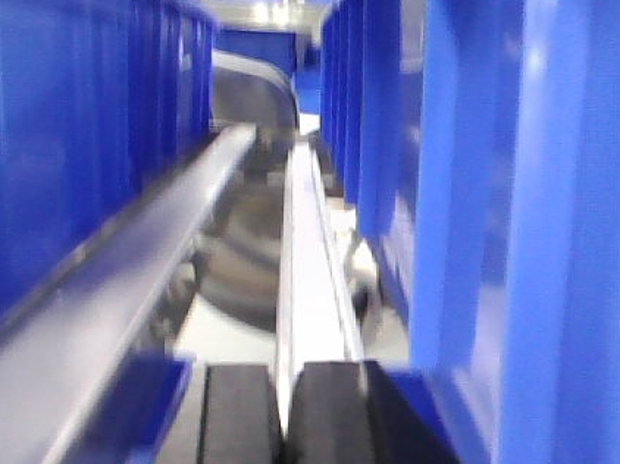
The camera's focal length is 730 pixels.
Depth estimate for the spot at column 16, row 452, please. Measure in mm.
206 millimetres

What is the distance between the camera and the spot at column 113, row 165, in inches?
18.4 inches

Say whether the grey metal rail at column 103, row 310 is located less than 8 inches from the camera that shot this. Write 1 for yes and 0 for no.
0

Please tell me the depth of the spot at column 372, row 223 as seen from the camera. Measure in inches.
15.5 inches

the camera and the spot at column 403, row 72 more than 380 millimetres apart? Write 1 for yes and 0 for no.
0

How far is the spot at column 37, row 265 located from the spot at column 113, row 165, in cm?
14.4 centimetres

